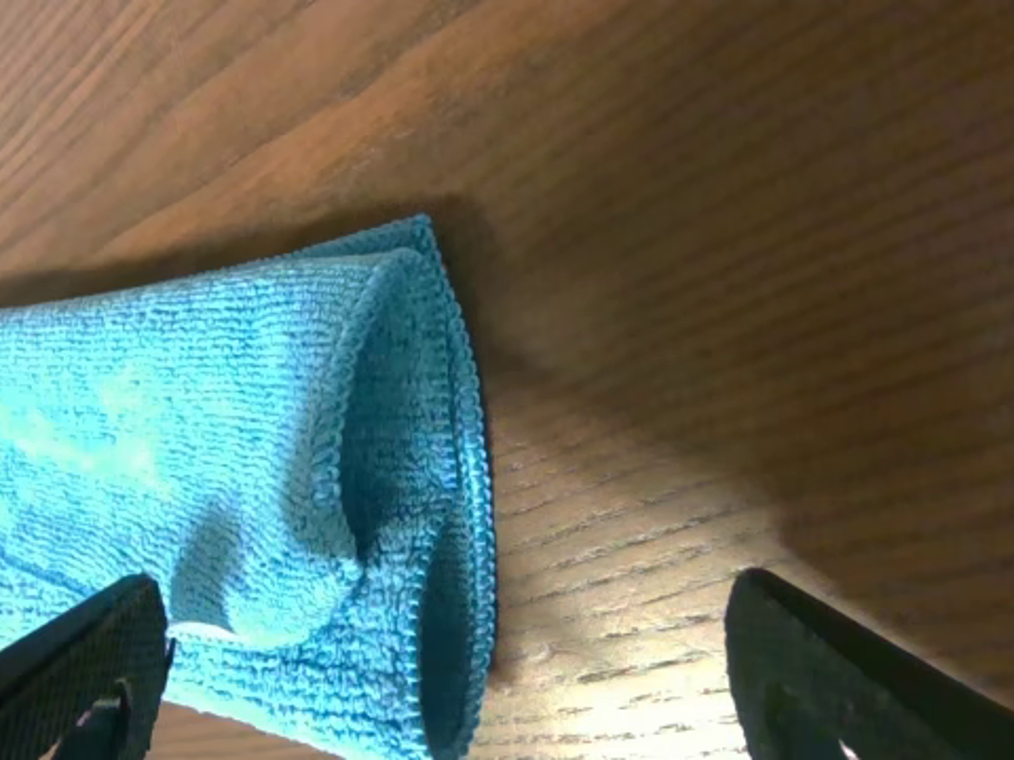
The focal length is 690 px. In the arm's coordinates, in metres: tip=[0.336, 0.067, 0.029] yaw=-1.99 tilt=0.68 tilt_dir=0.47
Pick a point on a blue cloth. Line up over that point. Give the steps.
Blue cloth: at (203, 431)
Where the gripper would land: (550, 557)
Error right in the picture ≈ -0.075 m
Error up in the picture ≈ 0.020 m
Picture right, in the arm's axes = (cos(yaw), sin(yaw)) = (cos(-1.99), sin(-1.99)) = (-0.407, -0.913)
Picture up, in the arm's axes = (-sin(yaw), cos(yaw)) = (0.913, -0.407)
Move = error right · picture right + error up · picture up = -0.075 · (-0.407, -0.913) + 0.020 · (0.913, -0.407) = (0.049, 0.060) m
Target = tip + move = (0.336, 0.067) + (0.049, 0.060) = (0.385, 0.127) m
Distance to move = √(0.049² + 0.060²) = 0.077 m
Lined up to begin with (within 0.02 m)? 0.077 ≥ 0.02, so no
